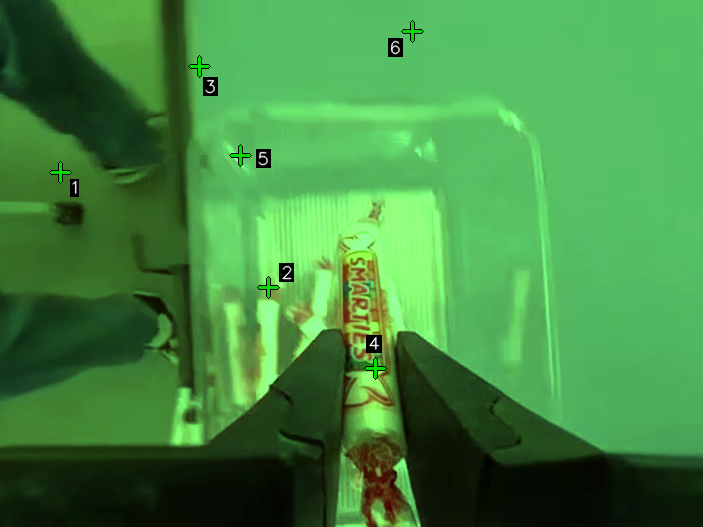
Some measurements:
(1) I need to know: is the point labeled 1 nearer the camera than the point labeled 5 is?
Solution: No
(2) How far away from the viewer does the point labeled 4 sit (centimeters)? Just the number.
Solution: 9.6
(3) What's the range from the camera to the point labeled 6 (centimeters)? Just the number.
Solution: 31.9
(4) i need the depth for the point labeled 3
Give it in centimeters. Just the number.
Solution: 30.5
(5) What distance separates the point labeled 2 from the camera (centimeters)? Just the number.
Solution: 29.8
